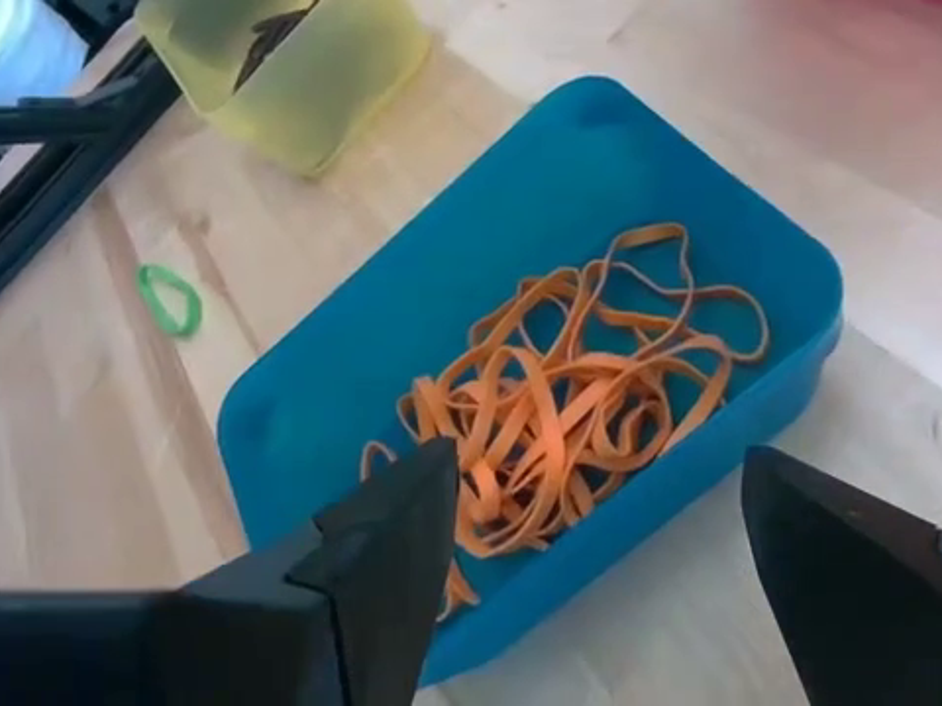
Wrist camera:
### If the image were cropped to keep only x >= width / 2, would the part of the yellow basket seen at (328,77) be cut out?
yes

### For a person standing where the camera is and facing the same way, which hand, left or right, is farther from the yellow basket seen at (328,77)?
right

